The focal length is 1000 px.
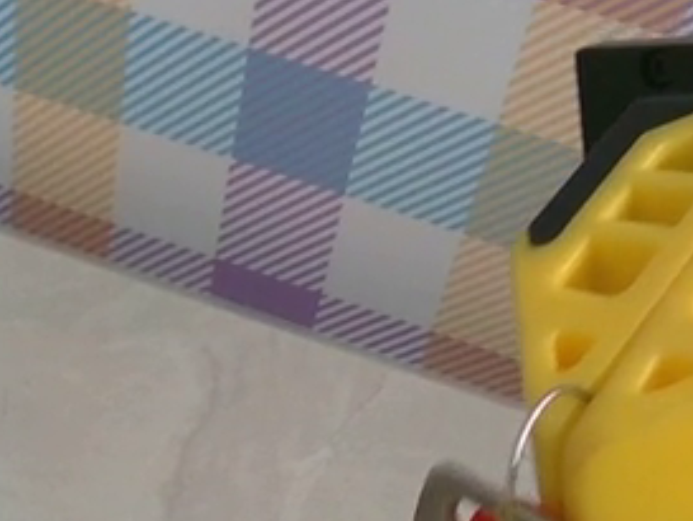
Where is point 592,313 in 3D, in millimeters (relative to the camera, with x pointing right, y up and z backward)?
(28, -6, -113)

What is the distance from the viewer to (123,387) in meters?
0.621

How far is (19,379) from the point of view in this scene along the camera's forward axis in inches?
23.92

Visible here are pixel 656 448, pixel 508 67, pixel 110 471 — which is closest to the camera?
pixel 656 448

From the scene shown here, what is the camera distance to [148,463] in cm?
57.4

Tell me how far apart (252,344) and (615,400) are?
58.6cm

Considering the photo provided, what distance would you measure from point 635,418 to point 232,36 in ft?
2.017

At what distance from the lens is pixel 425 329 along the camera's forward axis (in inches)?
29.80

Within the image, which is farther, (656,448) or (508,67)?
(508,67)

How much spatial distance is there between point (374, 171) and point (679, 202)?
1.906ft

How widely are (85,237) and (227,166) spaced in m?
0.149

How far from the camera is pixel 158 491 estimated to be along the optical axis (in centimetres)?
55.9

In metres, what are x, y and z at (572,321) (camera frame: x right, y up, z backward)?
(0.026, -0.007, -0.114)

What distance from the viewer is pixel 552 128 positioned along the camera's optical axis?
650mm

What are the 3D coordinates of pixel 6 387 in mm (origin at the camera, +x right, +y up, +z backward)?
(-205, -76, -601)

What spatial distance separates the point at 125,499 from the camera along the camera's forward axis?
0.550m

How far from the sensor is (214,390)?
25.01 inches

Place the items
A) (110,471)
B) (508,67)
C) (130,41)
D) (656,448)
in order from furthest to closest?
(130,41)
(508,67)
(110,471)
(656,448)

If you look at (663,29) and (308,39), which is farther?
(308,39)

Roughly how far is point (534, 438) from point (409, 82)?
1.882ft

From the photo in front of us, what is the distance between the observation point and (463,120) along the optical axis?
665 millimetres

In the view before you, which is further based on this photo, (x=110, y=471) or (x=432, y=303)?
(x=432, y=303)

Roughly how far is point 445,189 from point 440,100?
0.066 m
